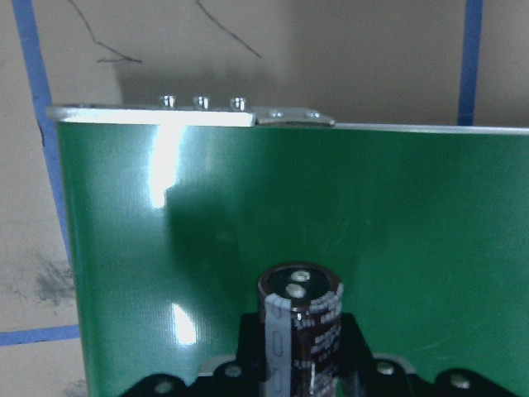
1. Distance from the end of the fingers to the capacitor at (300, 293), please. (Unit: centimetres)
3.6 cm.
